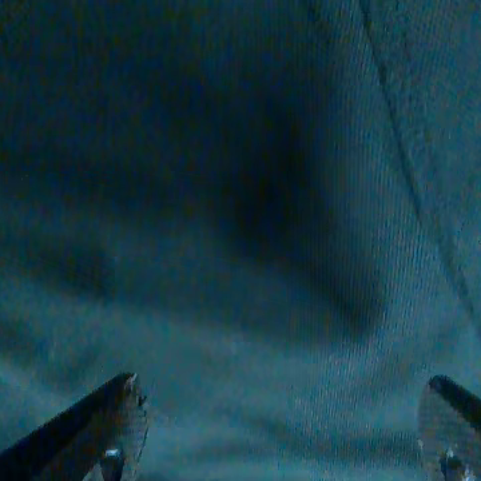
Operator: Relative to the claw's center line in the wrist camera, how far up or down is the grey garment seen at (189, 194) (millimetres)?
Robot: Up by 37mm
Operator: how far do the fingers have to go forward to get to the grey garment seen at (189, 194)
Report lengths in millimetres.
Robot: Roughly 29mm
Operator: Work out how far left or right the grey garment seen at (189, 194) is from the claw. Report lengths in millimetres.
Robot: Left by 23mm
